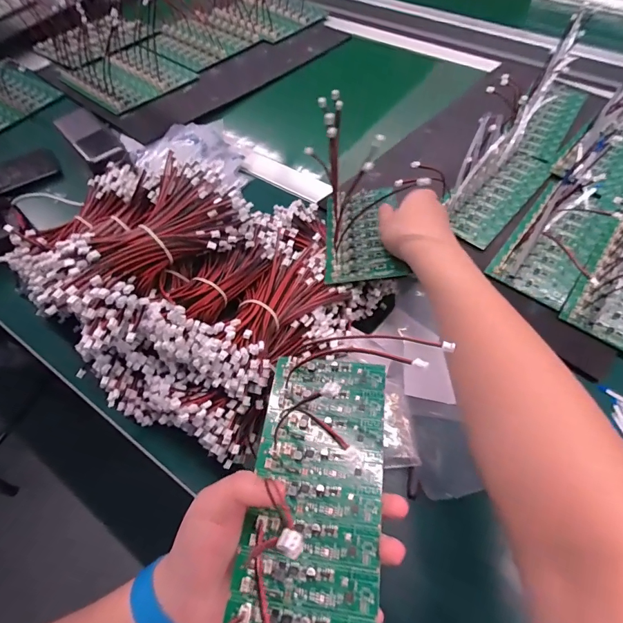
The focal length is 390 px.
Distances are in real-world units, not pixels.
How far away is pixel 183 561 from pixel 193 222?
24.6 cm

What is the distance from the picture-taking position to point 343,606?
0.212 meters

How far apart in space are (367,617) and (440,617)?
133mm

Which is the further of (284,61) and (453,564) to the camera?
(284,61)

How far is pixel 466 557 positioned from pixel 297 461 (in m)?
0.173

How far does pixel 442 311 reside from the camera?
11.46 inches

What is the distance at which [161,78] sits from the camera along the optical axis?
64.2 centimetres

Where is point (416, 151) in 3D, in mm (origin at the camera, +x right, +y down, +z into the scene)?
(148, -227, 549)

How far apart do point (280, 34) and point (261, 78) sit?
5.41 inches

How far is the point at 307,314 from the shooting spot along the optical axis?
1.184 ft

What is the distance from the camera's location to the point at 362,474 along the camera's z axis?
250 mm

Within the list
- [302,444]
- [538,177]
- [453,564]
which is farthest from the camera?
[538,177]

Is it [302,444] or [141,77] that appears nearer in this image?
[302,444]

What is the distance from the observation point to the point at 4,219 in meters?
0.452

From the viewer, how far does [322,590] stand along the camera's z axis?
0.217 metres

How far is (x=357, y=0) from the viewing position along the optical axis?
79.5 cm

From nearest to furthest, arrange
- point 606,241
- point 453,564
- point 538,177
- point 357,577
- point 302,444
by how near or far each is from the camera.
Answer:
point 357,577, point 302,444, point 453,564, point 606,241, point 538,177

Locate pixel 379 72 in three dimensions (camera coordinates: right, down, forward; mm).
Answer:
(125, -440, 712)

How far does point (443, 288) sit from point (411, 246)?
5.4cm

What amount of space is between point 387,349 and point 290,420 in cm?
14.5

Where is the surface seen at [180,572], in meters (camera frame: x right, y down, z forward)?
(-0.077, 0.152, 0.226)

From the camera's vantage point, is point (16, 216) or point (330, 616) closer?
point (330, 616)

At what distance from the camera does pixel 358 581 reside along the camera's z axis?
218 millimetres
